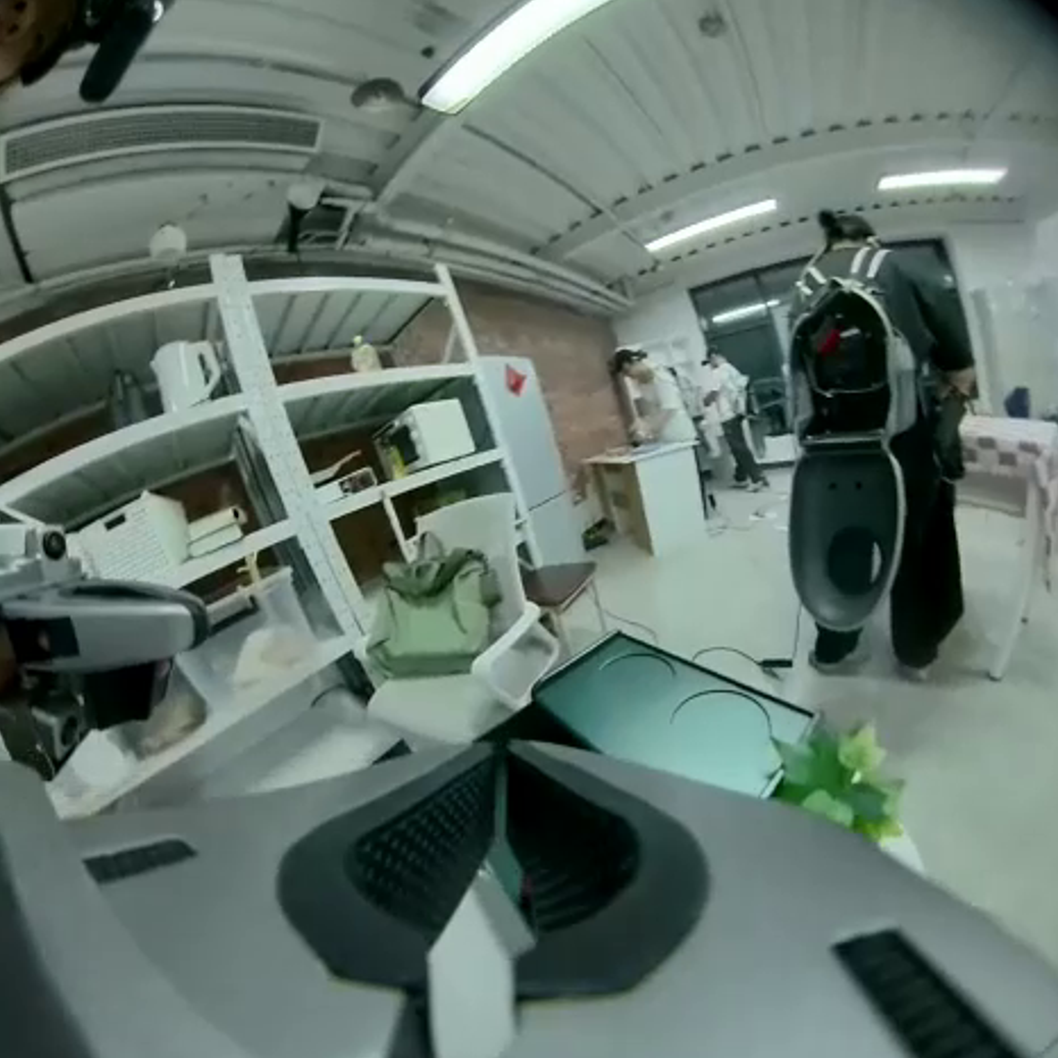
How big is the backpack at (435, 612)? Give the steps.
Actual span: about 39.4 cm
Edges: (423, 676), (448, 553)
Apparent span = sqrt((448 - 423)^2 + (676 - 553)^2) = 126 px
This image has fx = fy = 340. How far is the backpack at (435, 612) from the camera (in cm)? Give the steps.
Depth = focal length * actual span / apparent span = 340 * 39.4 / 126 = 106.3 cm
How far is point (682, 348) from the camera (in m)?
3.538
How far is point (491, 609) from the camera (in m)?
1.036
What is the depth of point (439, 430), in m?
1.384
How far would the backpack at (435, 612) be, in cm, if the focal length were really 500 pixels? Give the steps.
Depth = focal length * actual span / apparent span = 500 * 39.4 / 126 = 156.3 cm
